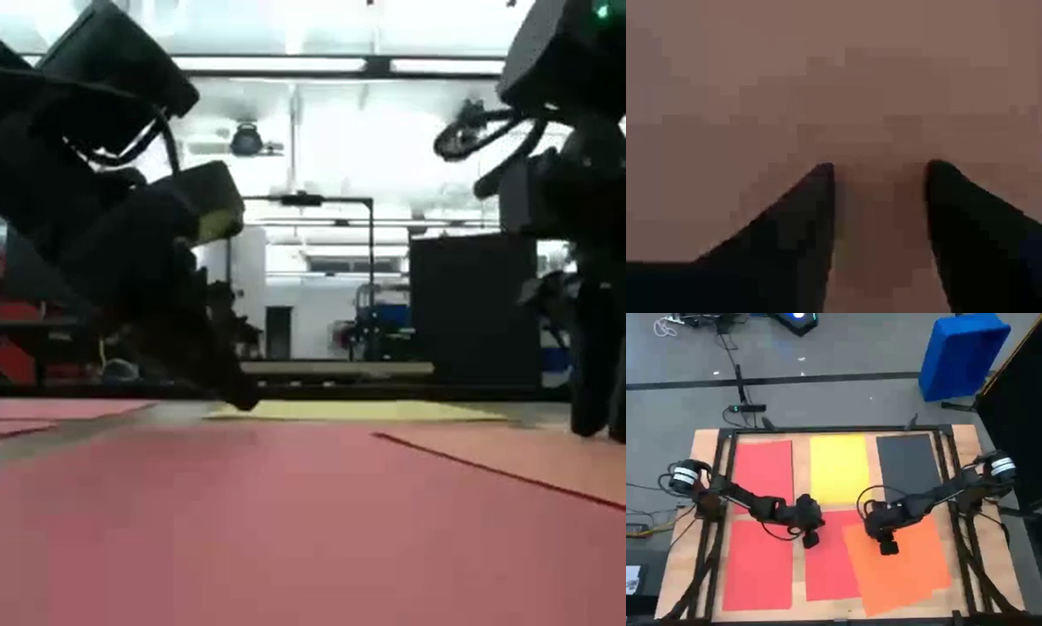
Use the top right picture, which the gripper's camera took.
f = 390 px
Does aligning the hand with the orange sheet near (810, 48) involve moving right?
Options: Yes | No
No
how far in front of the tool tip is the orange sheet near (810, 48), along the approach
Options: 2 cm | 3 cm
2 cm
